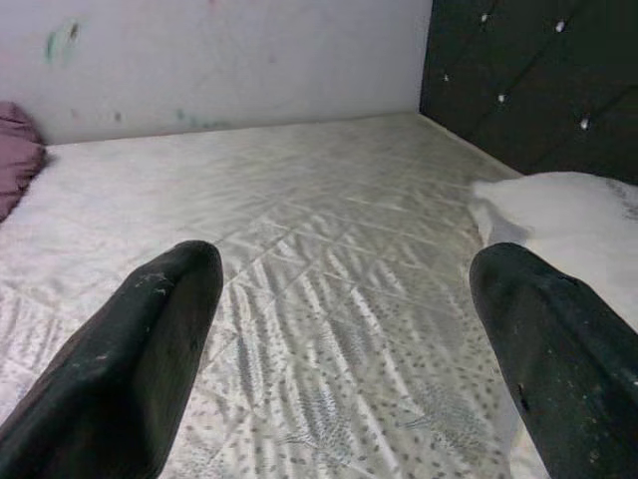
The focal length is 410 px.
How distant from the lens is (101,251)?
0.764 metres

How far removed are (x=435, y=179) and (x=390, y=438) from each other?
708 millimetres

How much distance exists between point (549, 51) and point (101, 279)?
3.434ft

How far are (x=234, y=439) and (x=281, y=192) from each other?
60.4 cm

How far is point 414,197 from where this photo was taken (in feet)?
3.119

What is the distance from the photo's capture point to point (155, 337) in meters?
0.065

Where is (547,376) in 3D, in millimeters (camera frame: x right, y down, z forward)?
(40, 24, 71)

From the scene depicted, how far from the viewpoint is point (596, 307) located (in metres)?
0.068

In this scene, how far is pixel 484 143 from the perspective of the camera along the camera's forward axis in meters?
1.158

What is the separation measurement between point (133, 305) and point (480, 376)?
55.6 centimetres

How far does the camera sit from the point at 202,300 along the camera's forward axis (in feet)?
0.298

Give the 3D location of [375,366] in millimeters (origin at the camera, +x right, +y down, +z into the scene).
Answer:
(73, 171, 550)

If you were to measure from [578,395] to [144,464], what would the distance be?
0.231 ft

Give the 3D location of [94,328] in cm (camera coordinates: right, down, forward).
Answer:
(-3.6, 1.4, 6.4)

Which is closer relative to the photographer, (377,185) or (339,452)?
(339,452)

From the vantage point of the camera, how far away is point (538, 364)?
7.3 centimetres

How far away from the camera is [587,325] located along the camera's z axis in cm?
6.4

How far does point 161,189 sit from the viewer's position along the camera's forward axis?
973 millimetres

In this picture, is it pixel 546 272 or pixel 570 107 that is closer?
pixel 546 272

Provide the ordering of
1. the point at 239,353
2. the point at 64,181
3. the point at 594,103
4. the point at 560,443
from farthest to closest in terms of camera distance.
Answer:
the point at 64,181 → the point at 594,103 → the point at 239,353 → the point at 560,443

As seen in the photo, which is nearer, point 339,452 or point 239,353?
point 339,452

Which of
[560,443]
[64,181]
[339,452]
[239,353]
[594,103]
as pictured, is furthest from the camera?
[64,181]

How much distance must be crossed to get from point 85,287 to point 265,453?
17.12 inches
